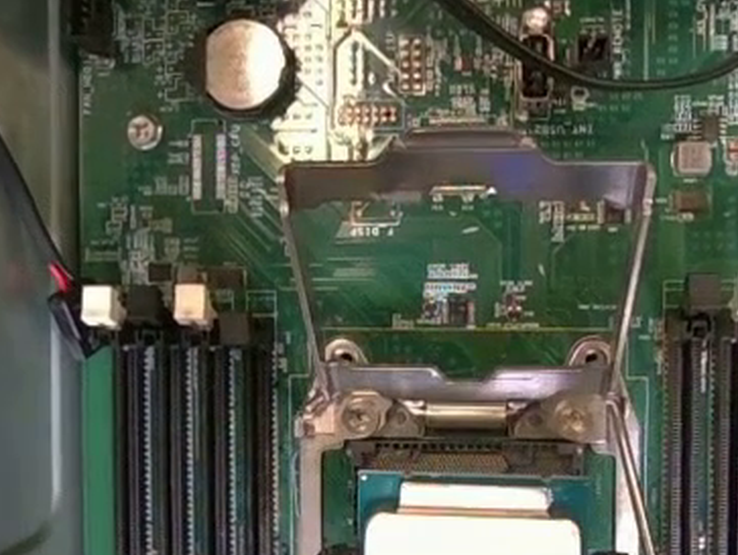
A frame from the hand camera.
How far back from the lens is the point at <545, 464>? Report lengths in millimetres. 166 millimetres.
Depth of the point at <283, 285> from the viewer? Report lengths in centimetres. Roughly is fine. 18 centimetres.
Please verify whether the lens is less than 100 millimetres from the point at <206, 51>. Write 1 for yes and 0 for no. 0
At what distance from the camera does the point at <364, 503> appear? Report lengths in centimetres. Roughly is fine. 16 centimetres.
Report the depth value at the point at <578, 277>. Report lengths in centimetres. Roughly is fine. 18 centimetres.
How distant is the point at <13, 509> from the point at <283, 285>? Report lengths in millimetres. 74 millimetres.
